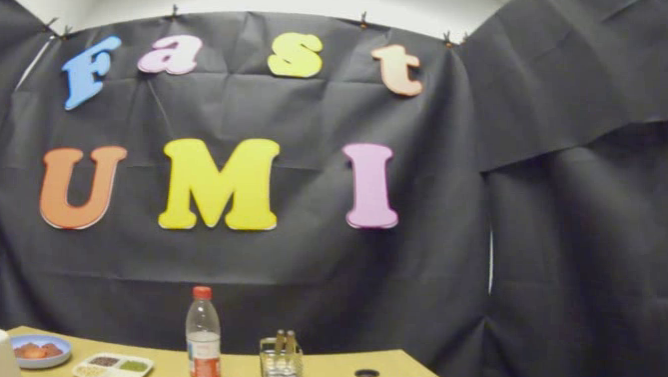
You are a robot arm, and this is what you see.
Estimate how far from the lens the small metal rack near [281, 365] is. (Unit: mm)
475 mm.
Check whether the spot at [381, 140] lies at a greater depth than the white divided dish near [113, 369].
Yes.
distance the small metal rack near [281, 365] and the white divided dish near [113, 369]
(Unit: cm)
37.1 cm.
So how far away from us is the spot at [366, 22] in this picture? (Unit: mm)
1217 mm.
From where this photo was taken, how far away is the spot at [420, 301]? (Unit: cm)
93.5 cm.
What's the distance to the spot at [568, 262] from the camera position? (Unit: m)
0.673 m.
